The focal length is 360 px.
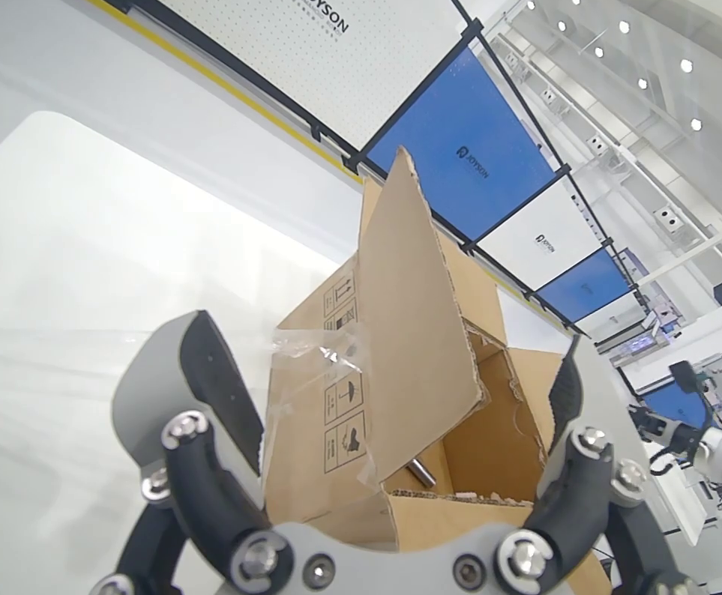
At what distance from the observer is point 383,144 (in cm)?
257.6

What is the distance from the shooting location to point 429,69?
2.212 m

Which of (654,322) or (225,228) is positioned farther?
(654,322)

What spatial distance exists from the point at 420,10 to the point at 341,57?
0.495m

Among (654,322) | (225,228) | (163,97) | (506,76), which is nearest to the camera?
(225,228)

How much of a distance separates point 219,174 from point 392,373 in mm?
1651

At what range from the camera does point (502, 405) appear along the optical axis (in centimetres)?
49.3

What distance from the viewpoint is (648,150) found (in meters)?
6.184

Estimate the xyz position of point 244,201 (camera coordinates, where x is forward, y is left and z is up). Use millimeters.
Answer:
(1658, 512, 426)

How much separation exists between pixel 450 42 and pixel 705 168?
6.692 meters

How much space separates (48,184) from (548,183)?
335.1cm

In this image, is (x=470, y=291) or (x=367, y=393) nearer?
(x=367, y=393)

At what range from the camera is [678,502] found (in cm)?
123.4

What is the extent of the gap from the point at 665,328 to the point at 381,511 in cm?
720.5

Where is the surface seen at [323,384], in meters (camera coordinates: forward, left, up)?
(0.318, 0.033, -0.077)

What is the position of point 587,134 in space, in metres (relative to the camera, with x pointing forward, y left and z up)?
(6.234, -4.109, 2.994)

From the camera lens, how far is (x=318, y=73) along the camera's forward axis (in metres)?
2.182

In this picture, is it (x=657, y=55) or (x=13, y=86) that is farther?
(x=657, y=55)

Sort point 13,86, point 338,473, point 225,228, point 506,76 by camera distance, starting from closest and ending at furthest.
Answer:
point 338,473, point 225,228, point 13,86, point 506,76

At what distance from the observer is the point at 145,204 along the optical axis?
1.439ft

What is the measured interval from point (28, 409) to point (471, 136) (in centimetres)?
284.0

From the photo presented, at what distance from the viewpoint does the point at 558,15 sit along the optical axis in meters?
7.126

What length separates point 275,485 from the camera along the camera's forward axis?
31.0 cm
